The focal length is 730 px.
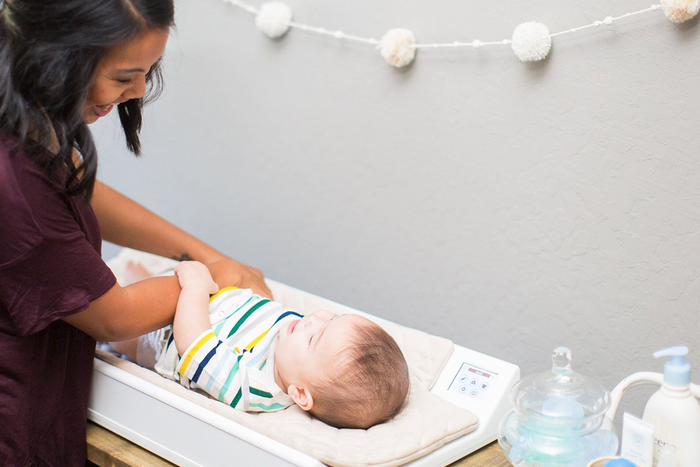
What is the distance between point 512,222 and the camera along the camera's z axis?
1.49m

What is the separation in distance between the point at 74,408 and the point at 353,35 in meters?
0.99

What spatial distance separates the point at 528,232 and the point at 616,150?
0.81ft

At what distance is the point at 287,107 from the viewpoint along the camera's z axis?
6.07 ft

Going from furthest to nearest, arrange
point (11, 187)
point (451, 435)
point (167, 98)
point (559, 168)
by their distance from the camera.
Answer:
1. point (167, 98)
2. point (559, 168)
3. point (451, 435)
4. point (11, 187)

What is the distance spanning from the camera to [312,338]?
49.0 inches

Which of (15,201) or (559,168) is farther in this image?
(559,168)

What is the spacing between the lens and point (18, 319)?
102 centimetres

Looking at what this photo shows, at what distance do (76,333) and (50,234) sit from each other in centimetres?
28

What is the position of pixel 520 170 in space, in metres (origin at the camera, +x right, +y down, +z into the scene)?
(0.34, -0.13, 1.46)

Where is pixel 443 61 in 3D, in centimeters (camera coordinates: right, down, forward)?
(20, -36, 154)

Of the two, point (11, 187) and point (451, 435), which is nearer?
point (11, 187)

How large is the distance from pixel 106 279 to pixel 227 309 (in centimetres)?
34

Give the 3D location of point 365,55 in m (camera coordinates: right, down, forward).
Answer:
(0.04, -0.41, 1.67)

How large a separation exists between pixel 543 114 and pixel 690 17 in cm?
31

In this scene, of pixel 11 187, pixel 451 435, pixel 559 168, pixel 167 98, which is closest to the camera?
pixel 11 187

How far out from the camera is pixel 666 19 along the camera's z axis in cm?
122

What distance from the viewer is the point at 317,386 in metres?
1.17

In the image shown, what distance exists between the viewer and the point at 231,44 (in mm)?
1922

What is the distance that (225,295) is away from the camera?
55.3 inches

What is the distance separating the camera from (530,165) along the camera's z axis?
144cm

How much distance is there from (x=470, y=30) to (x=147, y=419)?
96 cm
